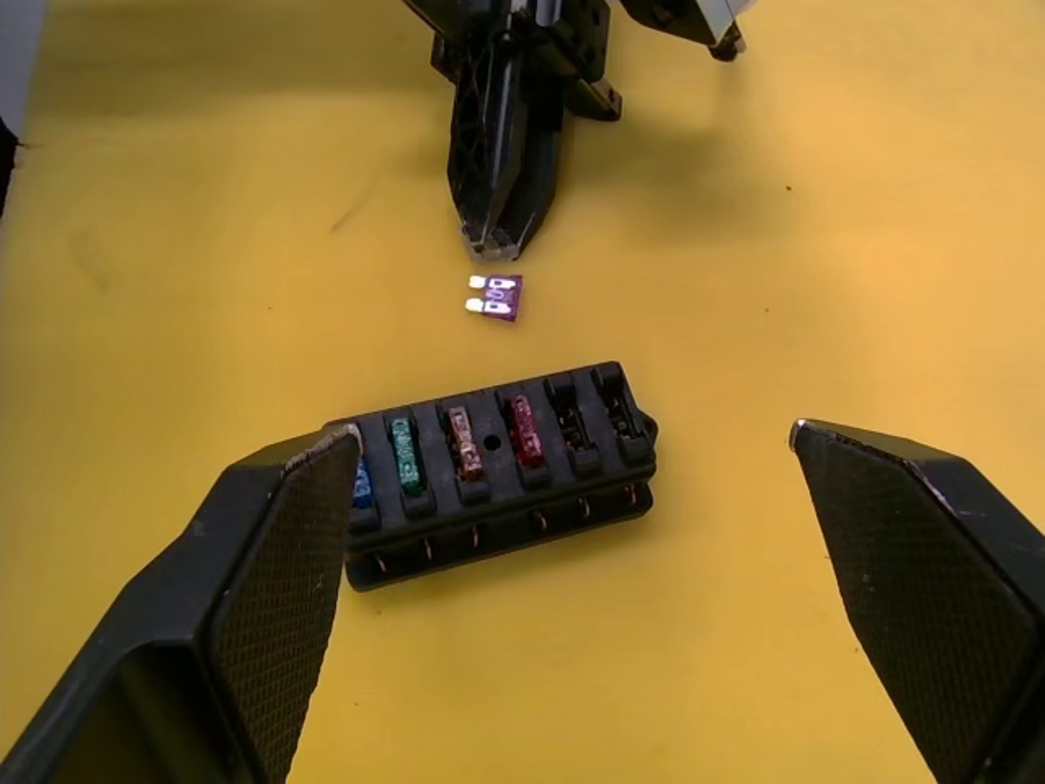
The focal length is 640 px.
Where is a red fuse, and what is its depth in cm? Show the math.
Position in the image: (524, 432)
Opposite edges: (515, 398), (532, 466)
Apparent size = √((532 - 515)² + (466 - 398)²) = 70 px
True size ≈ 2.1 cm
Distance = focal length · true size / apparent size = 640 · 2.1 / 70 = 19.2 cm
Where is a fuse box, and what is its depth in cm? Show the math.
Position in the image: (487, 472)
Opposite edges: (477, 391), (512, 549)
Apparent size = √((512 - 477)² + (549 - 391)²) = 162 px
True size ≈ 4.7 cm
Distance = focal length · true size / apparent size = 640 · 4.7 / 162 = 18.6 cm
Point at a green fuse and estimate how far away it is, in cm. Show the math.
Position in the image: (400, 425)
Opposite edges: (398, 418), (413, 495)
Apparent size = √((413 - 398)² + (495 - 418)²) = 78 px
True size ≈ 2.1 cm
Distance = focal length · true size / apparent size = 640 · 2.1 / 78 = 17.2 cm
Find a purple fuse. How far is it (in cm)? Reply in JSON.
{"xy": [502, 289], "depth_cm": 22.9}
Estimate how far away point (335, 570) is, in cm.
9.3
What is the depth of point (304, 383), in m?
0.211
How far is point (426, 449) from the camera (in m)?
0.177
